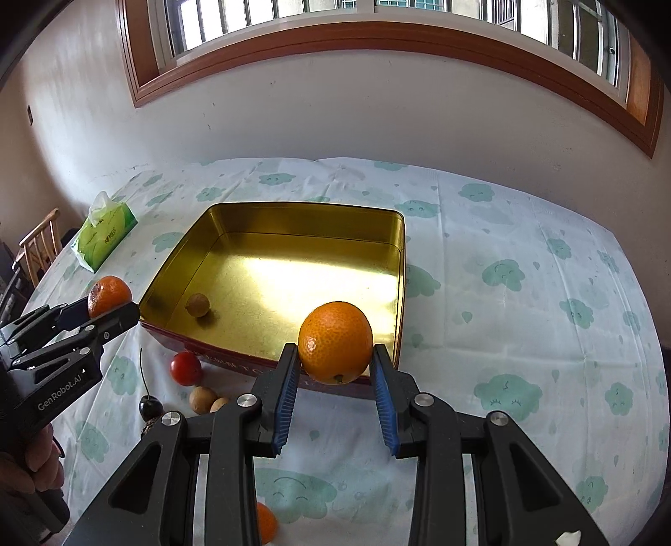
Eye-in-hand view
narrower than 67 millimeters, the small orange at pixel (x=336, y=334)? yes
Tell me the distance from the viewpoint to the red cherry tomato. 185 millimeters
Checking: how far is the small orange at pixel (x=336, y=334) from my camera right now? 106 millimeters
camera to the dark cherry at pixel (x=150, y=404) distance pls 163 millimeters
